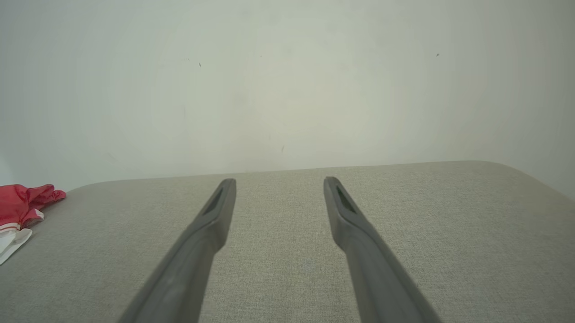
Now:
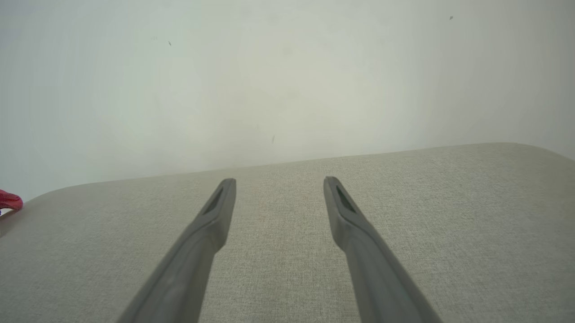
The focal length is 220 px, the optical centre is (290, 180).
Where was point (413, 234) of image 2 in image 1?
[389, 225]
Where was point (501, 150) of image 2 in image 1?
[472, 166]
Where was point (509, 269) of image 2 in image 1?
[455, 250]
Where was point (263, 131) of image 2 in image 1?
[272, 142]
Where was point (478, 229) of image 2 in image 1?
[438, 224]
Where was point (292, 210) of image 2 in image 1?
[299, 206]
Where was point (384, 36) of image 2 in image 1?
[380, 67]
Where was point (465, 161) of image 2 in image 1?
[440, 174]
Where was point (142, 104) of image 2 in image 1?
[168, 113]
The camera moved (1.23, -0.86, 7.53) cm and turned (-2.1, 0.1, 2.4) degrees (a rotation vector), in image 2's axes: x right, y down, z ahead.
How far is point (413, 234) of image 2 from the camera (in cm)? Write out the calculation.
In image 1: (389, 225)
Lens distortion: small
Without the rotation = (389, 225) rotated by (2.1, -0.1, -2.4) degrees = (390, 212)
Parallax in x = 390 - 413 = -23 px
Pixels from centre = 390 - 290 = 100 px
Depth = (focal length · move right - pixels from centre · move ahead) / parallax = (220 · 1.23 - 100 · 7.53) / (-23) = (270.6 - 753) / (-23) = -482.4 / (-23) = 21.0 cm
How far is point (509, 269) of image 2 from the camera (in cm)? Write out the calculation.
In image 1: (455, 250)
Lens distortion: too large to triangulate
Depth by eye ≈ 16.4 cm
